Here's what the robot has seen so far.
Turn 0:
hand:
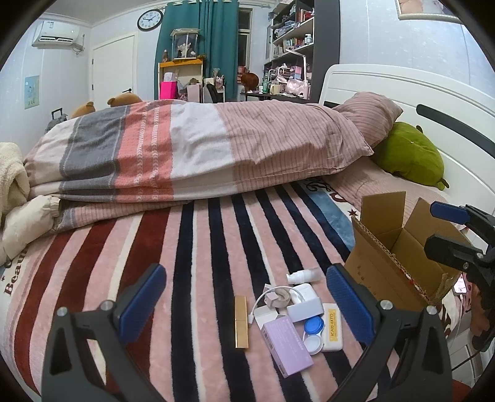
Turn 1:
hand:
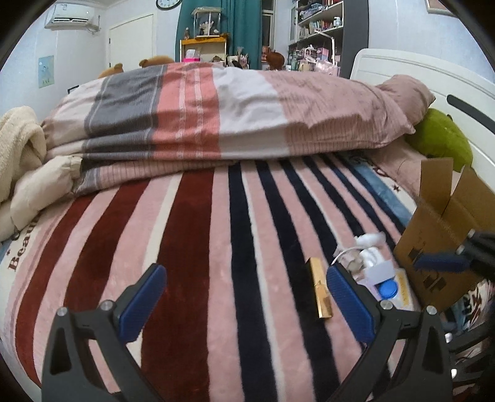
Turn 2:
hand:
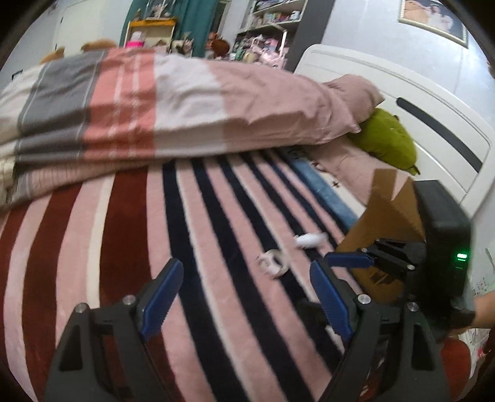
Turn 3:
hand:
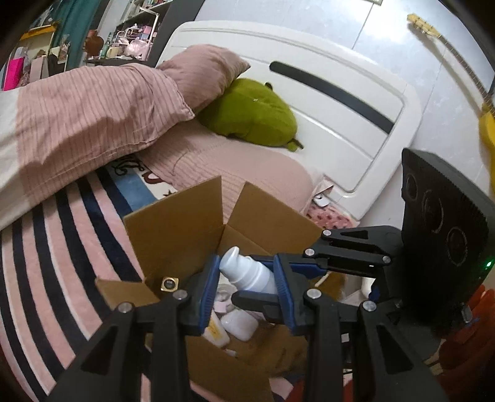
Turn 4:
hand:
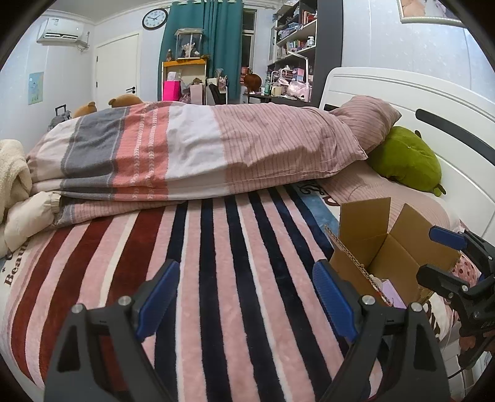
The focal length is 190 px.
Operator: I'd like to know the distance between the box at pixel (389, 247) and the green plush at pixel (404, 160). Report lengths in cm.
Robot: 41.9
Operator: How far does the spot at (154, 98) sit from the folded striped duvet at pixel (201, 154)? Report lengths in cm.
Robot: 265.2
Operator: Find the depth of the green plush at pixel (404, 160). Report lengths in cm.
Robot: 47.3
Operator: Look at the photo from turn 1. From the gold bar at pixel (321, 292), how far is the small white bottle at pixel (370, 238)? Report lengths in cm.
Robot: 14.0
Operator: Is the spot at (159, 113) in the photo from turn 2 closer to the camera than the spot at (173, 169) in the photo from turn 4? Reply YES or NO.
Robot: YES
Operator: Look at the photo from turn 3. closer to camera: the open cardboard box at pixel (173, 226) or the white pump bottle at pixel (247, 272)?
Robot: white pump bottle
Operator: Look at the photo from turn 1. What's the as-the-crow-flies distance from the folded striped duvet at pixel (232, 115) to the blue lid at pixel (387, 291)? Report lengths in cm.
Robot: 46.4
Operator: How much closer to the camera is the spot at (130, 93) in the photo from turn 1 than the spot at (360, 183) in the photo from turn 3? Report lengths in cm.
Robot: 20.9
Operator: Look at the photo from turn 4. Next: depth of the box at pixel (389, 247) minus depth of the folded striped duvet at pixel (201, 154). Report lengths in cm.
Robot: -20.1
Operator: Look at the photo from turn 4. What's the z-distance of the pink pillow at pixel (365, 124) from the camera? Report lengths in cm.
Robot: 48.8
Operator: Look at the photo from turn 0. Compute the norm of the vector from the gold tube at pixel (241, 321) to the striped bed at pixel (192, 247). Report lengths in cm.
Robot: 19.0
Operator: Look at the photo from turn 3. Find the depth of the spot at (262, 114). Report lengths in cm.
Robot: 52.1
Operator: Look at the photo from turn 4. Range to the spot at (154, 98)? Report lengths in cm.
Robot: 224.7
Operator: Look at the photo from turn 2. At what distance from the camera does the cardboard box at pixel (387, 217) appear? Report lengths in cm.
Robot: 20.9
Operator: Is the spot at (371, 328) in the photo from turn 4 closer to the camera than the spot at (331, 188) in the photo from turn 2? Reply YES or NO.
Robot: YES
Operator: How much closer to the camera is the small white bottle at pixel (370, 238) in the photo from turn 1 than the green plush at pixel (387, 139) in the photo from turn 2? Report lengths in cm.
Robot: 28.2
